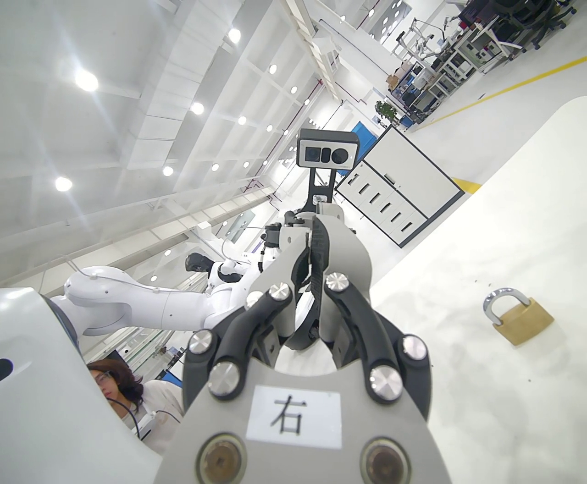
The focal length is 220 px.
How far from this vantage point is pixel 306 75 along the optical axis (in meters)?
5.676

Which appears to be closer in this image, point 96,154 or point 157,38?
point 157,38

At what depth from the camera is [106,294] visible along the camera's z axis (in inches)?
16.54

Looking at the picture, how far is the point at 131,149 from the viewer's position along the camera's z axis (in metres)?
3.107

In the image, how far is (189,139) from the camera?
13.041 ft

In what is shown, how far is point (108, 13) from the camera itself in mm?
1965

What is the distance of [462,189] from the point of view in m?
1.823

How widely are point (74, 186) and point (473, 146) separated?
5.118 metres

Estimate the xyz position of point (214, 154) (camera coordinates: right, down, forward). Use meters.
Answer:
(-1.826, -1.632, 4.779)

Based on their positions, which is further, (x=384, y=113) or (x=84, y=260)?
(x=384, y=113)

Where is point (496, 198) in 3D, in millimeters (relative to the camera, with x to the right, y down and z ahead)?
(350, -51, 370)

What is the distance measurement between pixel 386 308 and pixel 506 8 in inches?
175.02

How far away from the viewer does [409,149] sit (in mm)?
1829

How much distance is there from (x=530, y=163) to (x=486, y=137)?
2.596 meters

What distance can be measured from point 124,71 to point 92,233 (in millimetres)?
2625

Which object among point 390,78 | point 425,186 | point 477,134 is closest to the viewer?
point 425,186

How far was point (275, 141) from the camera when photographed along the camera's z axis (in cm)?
634.7

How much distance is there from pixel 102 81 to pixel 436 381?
378.4 centimetres

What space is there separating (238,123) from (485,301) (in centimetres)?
537.5

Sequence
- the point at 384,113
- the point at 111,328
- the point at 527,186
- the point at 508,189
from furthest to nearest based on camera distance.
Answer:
the point at 384,113
the point at 111,328
the point at 508,189
the point at 527,186

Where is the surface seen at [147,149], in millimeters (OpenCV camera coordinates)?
(-2338, -1221, 3290)

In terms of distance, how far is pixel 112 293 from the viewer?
1.401 ft
